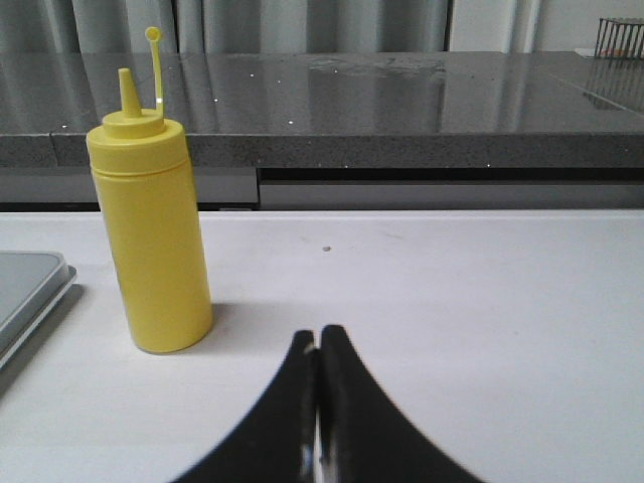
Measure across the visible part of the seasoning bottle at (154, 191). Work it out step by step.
Physical span: about 6.1 cm
Opposite edges: (99, 204), (194, 182)
Span in pixels = sqrt((194 - 99)^2 + (204 - 182)^2) = 98 px
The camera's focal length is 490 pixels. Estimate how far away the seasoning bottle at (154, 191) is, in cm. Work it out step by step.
Depth = focal length * physical span / span in pixels = 490 * 6.1 / 98 = 30.5 cm
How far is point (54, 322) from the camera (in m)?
0.408
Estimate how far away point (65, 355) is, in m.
0.372
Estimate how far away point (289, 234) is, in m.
0.539
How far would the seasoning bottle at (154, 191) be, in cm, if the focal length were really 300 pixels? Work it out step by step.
Depth = focal length * physical span / span in pixels = 300 * 6.1 / 98 = 18.7 cm
